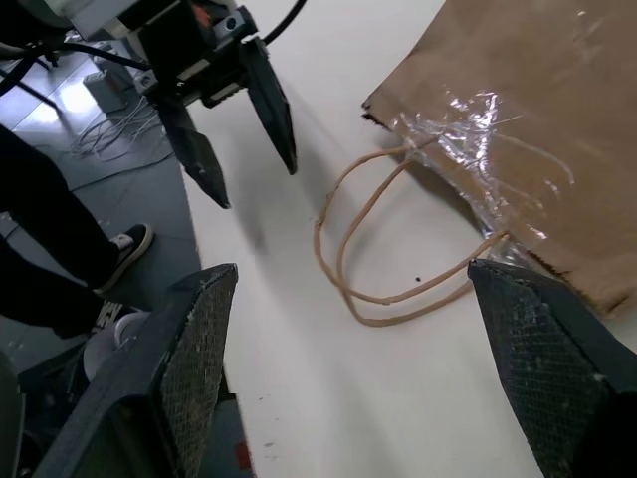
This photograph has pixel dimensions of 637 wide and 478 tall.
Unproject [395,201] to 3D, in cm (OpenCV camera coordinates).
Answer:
(4.9, -2.2, 23.8)

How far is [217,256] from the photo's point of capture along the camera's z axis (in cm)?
25.8

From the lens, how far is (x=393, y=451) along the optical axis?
0.17 meters

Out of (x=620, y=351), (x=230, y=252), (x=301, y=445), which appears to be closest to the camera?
(x=620, y=351)

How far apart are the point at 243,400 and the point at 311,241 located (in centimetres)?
9.9

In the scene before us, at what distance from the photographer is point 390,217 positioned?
0.765 feet

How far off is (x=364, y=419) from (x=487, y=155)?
0.464 ft

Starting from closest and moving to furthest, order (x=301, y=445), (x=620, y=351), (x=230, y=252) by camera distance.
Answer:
(x=620, y=351) < (x=301, y=445) < (x=230, y=252)

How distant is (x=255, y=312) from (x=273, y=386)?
0.04 metres

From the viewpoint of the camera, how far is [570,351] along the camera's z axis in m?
0.06

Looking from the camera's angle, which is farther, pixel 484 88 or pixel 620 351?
pixel 484 88

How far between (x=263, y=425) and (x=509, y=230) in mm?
149

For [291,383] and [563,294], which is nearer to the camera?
[563,294]

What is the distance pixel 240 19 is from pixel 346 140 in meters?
0.11

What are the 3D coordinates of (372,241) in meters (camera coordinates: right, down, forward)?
(0.034, 0.002, 0.229)

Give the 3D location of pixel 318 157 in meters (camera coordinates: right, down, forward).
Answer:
(0.003, -0.059, 0.284)

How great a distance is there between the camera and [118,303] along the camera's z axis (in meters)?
1.12

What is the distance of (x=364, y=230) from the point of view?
0.23 metres

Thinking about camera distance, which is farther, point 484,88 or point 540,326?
point 484,88

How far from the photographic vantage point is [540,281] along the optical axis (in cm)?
7.7

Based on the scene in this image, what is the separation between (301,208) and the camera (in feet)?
0.86

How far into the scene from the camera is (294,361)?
0.20m

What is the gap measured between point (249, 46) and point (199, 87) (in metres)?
0.04
